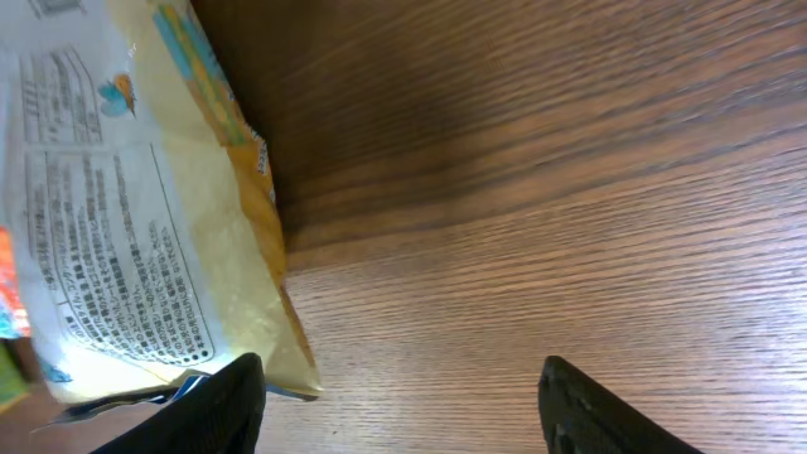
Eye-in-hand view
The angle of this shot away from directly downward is 29 degrees.
